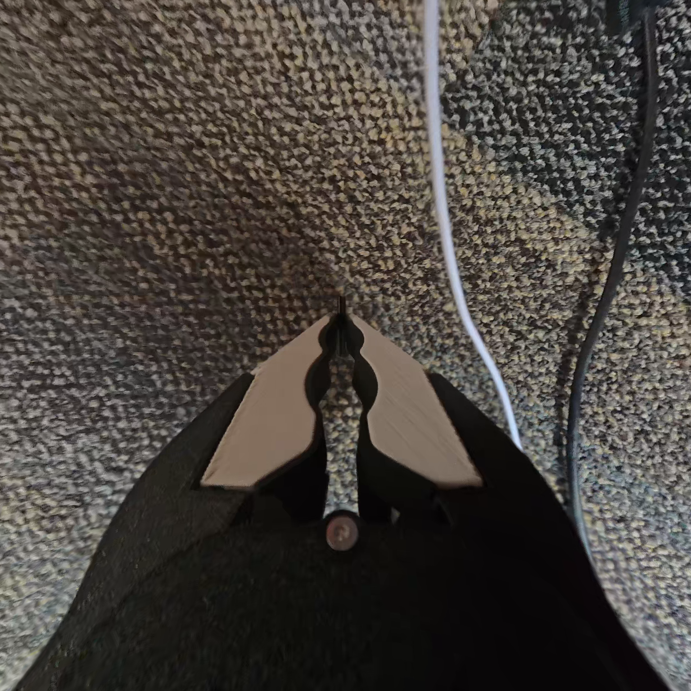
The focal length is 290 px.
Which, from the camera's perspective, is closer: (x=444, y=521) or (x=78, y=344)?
(x=444, y=521)

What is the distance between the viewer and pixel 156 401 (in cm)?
15.8

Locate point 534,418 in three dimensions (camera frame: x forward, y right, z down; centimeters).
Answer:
(16.4, 10.7, 4.1)

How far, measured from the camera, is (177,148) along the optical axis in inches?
5.98

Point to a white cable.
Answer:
(439,187)

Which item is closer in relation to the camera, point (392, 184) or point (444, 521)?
point (444, 521)

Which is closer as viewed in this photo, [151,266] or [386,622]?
[386,622]

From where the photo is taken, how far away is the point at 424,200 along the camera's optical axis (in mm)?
157

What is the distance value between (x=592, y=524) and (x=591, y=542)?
0.011 meters

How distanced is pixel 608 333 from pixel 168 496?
21.4cm

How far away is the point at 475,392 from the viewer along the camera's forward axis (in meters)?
0.163

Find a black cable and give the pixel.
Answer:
(636,189)

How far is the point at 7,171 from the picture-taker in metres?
0.149

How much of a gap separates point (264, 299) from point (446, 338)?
0.337 ft

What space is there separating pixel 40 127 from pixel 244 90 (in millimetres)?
106

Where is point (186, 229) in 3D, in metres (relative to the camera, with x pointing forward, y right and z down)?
(0.155, -0.085, -0.062)

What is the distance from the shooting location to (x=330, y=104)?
15.3 centimetres

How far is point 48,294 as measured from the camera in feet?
0.503

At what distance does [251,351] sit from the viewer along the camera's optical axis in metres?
0.159
